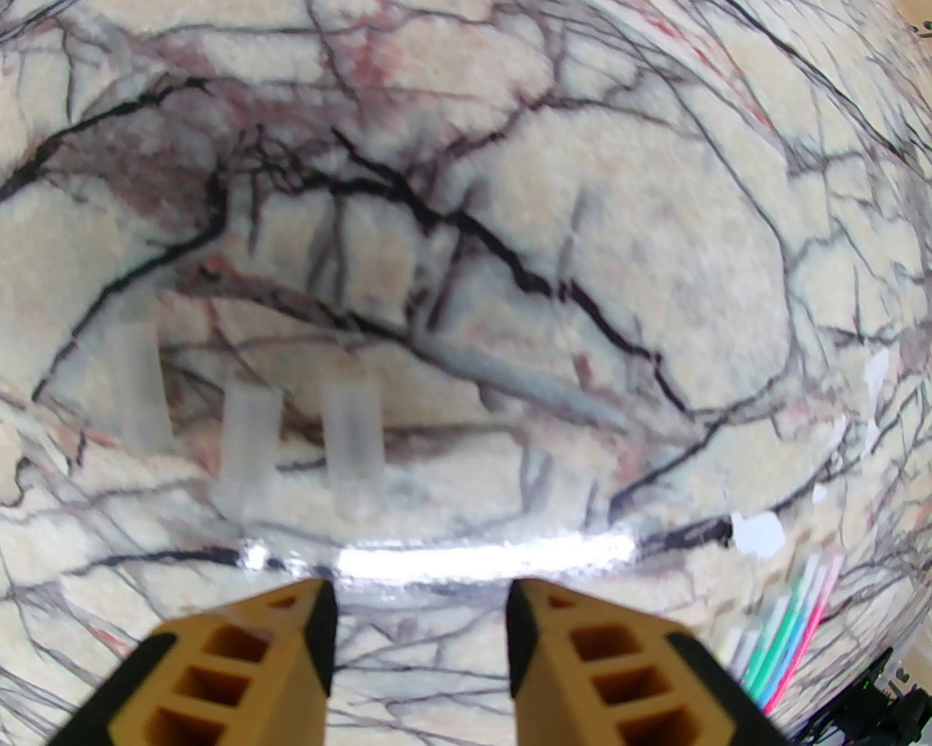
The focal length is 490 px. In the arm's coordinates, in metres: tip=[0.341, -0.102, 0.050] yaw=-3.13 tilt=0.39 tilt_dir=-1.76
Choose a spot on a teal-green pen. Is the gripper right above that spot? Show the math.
Teal-green pen: at (759, 680)
Where the gripper would land: (386, 505)
Offset right in the image ≈ 0.193 m
Offset up in the image ≈ -0.134 m
Image right, in the arm's axes = (cos(yaw), sin(yaw)) = (cos(-3.13), sin(-3.13)) = (-1.000, -0.012)
Image up, in the arm's axes = (-sin(yaw), cos(yaw)) = (0.012, -1.000)
Move = offset right × image right + offset up × image up = 0.193 × (-1.000, -0.012) + (-0.134) × (0.012, -1.000) = (-0.195, 0.132) m
Target = tip + move = (0.341, -0.102) + (-0.195, 0.132) = (0.146, 0.030) m
Length of the move = √((-0.195)² + 0.132²) = 0.235 m
Lined up (within 0.02 m)? 0.235 ≥ 0.02, so no
